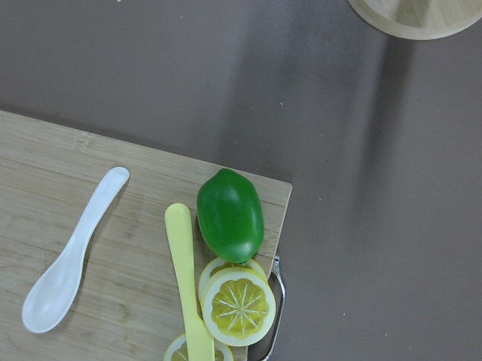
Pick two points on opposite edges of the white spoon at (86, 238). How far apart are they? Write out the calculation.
Actual size ~ 14.5 cm
Edges: (31, 330), (127, 170)
Apparent size = sqrt((127 - 31)**2 + (330 - 170)**2) = 187 px
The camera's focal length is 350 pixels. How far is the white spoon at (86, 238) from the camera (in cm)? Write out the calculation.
Depth = focal length * actual size / apparent size = 350 * 14.5 / 187 = 27.1 cm
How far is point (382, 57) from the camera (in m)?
0.300
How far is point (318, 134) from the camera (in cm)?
30.0
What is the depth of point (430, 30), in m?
0.289
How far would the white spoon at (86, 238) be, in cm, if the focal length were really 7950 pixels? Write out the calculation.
Depth = focal length * actual size / apparent size = 7950 * 14.5 / 187 = 616.4 cm
